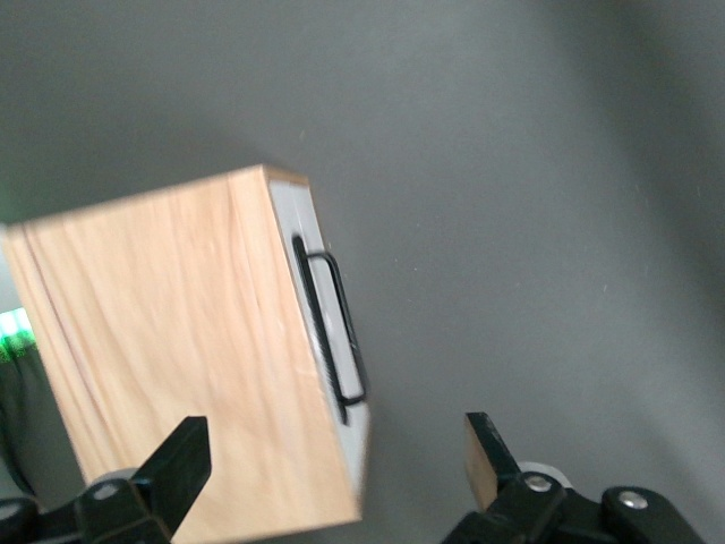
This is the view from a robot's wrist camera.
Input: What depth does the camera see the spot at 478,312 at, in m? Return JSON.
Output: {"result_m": 0.599}
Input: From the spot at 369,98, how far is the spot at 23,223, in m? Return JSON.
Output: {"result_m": 0.519}
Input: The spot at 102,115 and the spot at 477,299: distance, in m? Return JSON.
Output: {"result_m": 0.564}
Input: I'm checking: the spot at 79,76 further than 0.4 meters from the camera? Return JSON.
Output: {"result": true}
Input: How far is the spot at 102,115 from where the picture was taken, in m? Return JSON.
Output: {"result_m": 0.586}
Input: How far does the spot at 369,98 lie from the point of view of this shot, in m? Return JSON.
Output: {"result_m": 0.562}
